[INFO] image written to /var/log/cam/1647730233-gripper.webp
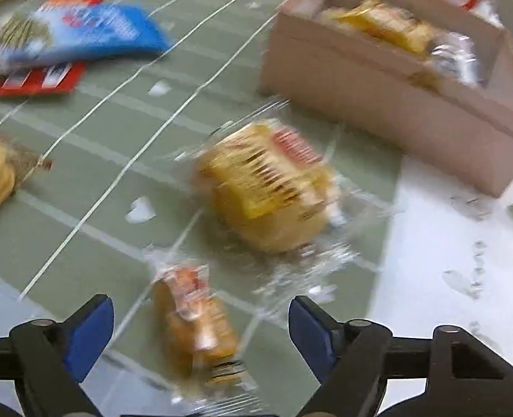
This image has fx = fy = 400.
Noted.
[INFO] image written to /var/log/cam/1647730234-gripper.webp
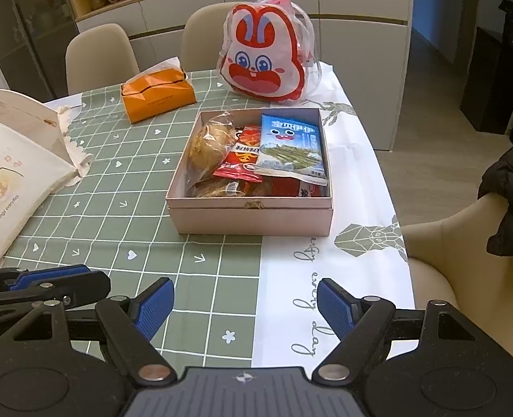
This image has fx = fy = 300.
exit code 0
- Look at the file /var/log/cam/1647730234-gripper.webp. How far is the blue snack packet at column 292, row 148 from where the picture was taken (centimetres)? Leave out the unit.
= 40.3
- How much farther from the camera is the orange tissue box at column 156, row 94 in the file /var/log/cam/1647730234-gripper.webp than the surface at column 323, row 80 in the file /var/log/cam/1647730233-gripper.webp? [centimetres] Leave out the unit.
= 32.7
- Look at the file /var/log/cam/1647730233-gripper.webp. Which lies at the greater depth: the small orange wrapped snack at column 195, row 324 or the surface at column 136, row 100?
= surface at column 136, row 100
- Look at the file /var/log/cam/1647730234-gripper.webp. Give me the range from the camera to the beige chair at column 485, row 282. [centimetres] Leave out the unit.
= 46.0
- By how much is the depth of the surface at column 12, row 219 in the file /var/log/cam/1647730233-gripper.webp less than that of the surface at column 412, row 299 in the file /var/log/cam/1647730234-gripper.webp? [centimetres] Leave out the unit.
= 11.2
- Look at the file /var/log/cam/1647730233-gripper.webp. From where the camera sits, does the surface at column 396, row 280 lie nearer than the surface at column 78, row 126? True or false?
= True
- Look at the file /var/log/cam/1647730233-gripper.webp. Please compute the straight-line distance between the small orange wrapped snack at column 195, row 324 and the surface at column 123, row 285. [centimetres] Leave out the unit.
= 4.6
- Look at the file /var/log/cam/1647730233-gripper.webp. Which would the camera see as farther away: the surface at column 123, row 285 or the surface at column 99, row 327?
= surface at column 123, row 285
